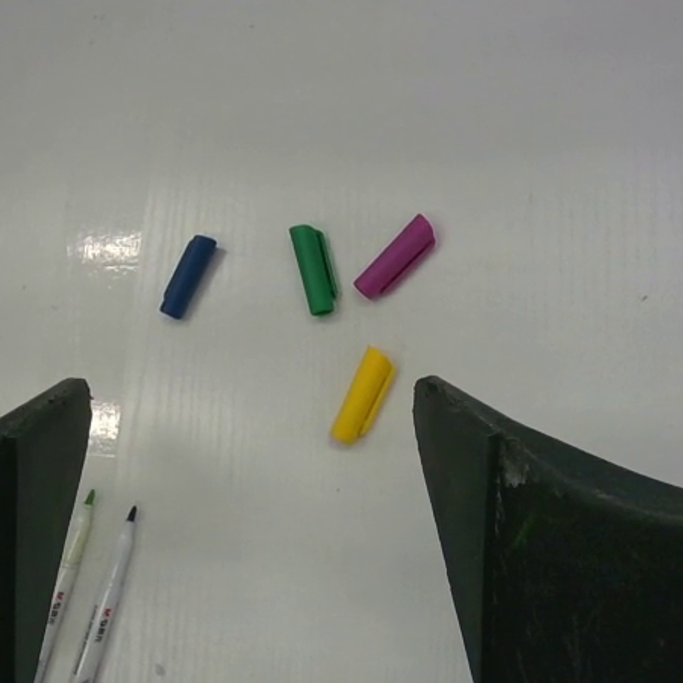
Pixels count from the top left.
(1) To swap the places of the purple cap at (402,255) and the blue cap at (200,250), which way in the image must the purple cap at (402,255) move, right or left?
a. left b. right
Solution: a. left
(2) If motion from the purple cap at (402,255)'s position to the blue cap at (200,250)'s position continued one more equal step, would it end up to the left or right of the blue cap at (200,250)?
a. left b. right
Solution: a. left
